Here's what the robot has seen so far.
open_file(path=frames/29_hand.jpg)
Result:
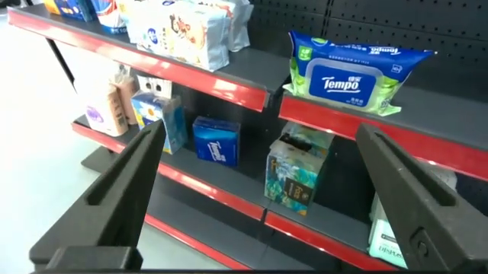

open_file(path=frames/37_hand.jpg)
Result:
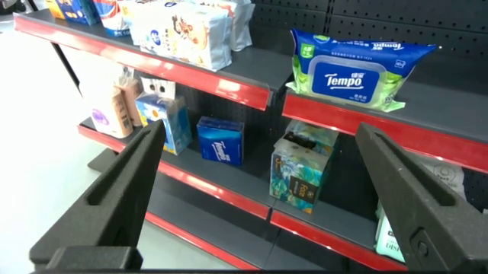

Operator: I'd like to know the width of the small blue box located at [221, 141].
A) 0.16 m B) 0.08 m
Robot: A
